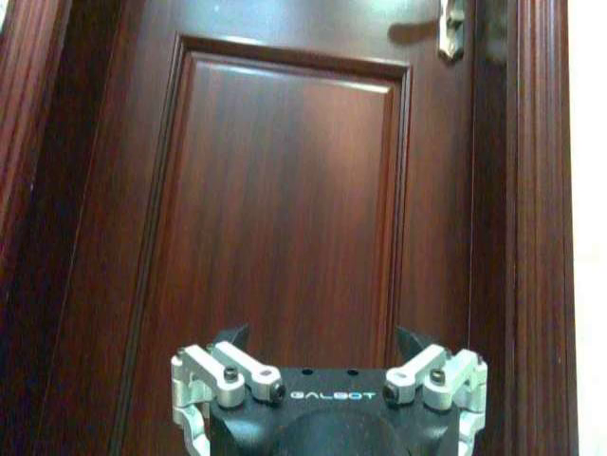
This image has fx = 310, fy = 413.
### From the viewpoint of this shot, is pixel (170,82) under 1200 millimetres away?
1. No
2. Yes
2

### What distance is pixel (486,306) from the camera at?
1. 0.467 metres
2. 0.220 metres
1

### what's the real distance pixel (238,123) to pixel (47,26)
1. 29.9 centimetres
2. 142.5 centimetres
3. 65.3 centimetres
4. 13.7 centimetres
1

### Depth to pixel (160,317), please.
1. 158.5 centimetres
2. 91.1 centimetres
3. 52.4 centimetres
3

